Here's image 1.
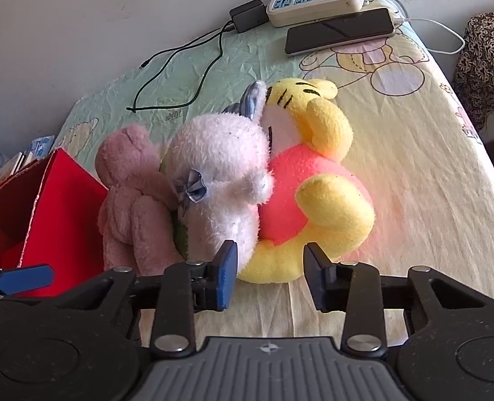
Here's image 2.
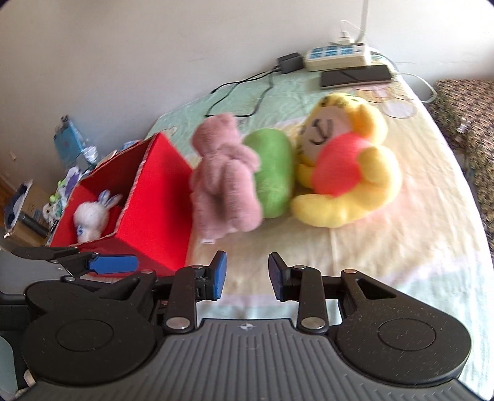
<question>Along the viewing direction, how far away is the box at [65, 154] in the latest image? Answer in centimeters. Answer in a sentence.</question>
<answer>By my estimate, the box at [65, 154] in the latest image is 88.5 centimetres from the camera.</answer>
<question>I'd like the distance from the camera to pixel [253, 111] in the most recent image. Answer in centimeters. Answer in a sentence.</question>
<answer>The distance between the lens and pixel [253, 111] in the most recent image is 49.5 centimetres.</answer>
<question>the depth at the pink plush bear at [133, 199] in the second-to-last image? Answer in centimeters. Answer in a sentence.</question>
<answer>The distance from the camera to the pink plush bear at [133, 199] in the second-to-last image is 27.0 centimetres.</answer>
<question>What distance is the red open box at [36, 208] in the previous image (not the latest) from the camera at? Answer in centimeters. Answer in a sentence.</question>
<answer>The depth of the red open box at [36, 208] in the previous image (not the latest) is 28.8 centimetres.</answer>
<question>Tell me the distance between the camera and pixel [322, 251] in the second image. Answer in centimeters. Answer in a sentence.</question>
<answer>By my estimate, pixel [322, 251] in the second image is 25.1 centimetres from the camera.</answer>
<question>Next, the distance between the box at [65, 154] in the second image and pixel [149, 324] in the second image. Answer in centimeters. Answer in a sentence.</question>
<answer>Measured in 3D, the distance from the box at [65, 154] in the second image to pixel [149, 324] in the second image is 126.0 centimetres.</answer>
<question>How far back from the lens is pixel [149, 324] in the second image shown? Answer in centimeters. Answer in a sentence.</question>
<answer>From the lens, pixel [149, 324] in the second image shown is about 5.3 centimetres away.</answer>
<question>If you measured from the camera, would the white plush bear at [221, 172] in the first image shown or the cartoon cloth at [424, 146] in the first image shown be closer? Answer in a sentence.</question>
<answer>Of the white plush bear at [221, 172] in the first image shown and the cartoon cloth at [424, 146] in the first image shown, the camera is closer to the white plush bear.</answer>
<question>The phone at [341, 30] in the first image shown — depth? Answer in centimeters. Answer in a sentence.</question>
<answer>Looking through the camera, the phone at [341, 30] in the first image shown is about 42.2 centimetres away.</answer>
